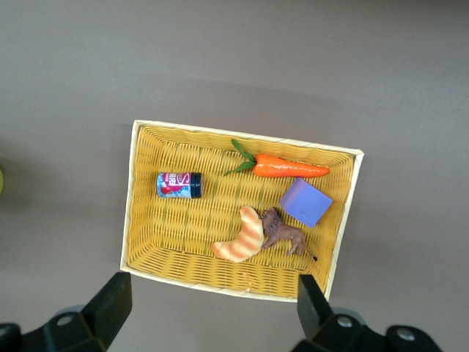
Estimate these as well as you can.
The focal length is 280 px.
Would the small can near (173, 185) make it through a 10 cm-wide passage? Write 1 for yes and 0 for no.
1

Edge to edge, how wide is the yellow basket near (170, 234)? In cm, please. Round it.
38

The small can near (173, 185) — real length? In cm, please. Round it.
8

